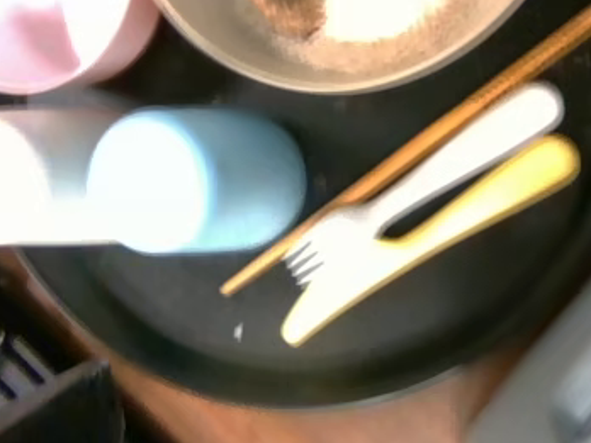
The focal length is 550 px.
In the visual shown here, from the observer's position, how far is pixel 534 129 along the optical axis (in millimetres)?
237

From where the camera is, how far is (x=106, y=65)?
0.274 metres

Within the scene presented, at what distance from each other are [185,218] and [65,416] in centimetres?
12.2

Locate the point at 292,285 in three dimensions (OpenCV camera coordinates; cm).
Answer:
(0.0, 3.3, 29.3)

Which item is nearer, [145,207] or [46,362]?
[145,207]

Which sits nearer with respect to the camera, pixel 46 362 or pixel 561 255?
pixel 561 255

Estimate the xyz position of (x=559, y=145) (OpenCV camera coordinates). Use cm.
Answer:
(11.9, -3.4, 23.4)

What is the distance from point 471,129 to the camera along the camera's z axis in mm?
246

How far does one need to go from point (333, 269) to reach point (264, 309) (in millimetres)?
49

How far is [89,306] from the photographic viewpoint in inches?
12.46

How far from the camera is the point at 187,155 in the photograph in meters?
0.202

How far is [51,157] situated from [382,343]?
0.172m

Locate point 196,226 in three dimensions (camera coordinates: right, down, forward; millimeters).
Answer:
(-34, 2, 205)

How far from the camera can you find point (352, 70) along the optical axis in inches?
9.96

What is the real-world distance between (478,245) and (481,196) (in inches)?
1.03

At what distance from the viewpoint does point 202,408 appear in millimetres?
317

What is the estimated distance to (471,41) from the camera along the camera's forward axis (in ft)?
0.695

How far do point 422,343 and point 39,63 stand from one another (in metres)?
0.233

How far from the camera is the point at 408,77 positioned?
22.6 centimetres

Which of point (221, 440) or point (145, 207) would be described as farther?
point (221, 440)

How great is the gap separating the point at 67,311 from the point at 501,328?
0.731ft
